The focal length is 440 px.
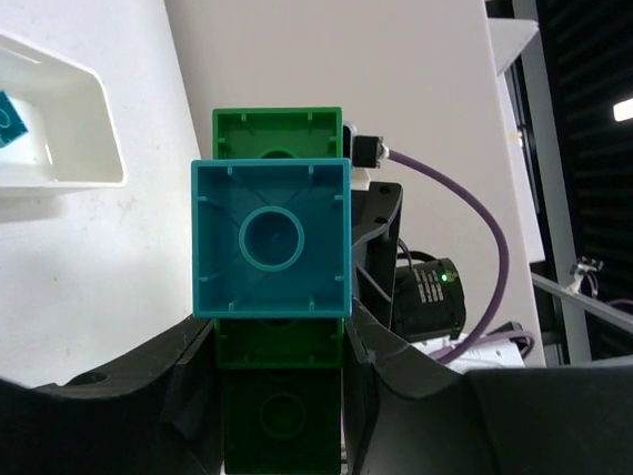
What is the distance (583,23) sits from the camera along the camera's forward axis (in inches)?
127.24

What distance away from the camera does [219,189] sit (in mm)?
97

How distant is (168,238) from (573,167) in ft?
12.726

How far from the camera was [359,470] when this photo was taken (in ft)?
0.289

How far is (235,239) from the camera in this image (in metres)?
0.098

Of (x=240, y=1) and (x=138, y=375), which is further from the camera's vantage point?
(x=240, y=1)

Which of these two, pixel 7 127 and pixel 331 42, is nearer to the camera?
pixel 7 127

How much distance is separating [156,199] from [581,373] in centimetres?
57.2

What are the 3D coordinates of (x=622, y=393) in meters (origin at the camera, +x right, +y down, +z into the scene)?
(0.023, 0.012, 0.033)

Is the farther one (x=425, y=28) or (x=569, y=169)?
(x=569, y=169)

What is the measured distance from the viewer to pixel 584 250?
12.093 feet

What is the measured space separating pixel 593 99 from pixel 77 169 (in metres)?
3.851

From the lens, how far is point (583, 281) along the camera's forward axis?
5.441ft

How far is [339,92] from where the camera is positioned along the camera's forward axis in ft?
2.576

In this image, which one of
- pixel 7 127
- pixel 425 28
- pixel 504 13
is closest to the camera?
pixel 7 127

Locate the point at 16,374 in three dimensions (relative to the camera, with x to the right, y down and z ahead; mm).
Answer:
(-204, 93, 287)

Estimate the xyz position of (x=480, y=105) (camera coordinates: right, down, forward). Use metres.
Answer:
(0.286, -0.230, 0.767)

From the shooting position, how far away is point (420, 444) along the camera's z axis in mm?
52

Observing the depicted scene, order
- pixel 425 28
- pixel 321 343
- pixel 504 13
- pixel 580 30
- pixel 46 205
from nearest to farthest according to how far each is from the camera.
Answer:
pixel 321 343 → pixel 46 205 → pixel 425 28 → pixel 580 30 → pixel 504 13

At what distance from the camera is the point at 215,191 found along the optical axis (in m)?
0.097

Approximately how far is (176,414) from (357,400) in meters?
0.036

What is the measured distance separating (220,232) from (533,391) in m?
0.076

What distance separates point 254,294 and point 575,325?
430.5 cm
